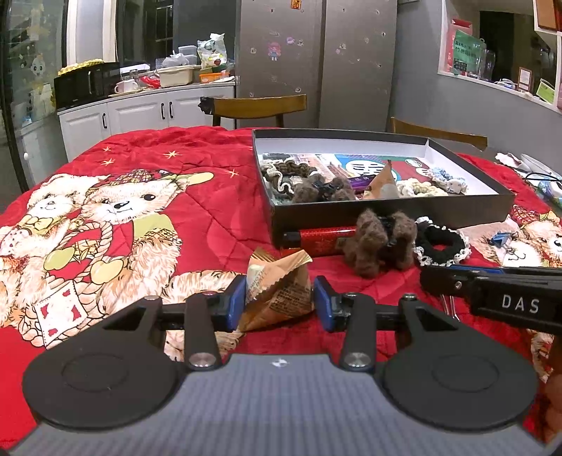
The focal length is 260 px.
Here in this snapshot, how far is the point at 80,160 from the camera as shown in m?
0.393

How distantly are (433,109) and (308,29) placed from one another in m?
0.807

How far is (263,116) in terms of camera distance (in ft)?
3.581

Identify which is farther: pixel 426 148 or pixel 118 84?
pixel 118 84

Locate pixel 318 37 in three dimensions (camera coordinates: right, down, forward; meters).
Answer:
(0.202, -1.004, 1.170)

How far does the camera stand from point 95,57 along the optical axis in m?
1.442

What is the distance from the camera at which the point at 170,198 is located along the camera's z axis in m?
0.283

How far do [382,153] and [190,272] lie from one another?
35.3 centimetres

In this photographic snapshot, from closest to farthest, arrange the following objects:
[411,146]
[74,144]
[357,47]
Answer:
1. [411,146]
2. [357,47]
3. [74,144]

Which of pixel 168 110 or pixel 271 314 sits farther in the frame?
pixel 168 110

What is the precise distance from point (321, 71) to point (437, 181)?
1251mm

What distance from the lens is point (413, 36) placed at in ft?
3.769

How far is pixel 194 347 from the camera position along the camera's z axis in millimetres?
64

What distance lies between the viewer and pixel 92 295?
153mm

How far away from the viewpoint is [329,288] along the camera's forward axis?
0.120 meters

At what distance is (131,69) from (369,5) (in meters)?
1.739

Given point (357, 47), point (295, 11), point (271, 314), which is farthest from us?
point (357, 47)

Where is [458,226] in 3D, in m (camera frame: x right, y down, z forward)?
(0.197, 0.006, 0.246)

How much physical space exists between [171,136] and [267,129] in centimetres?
21.1

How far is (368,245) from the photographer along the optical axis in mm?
179

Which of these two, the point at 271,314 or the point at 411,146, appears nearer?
the point at 271,314

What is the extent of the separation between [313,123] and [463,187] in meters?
1.265

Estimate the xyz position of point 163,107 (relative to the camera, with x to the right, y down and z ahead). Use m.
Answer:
(-0.793, -0.759, 1.523)
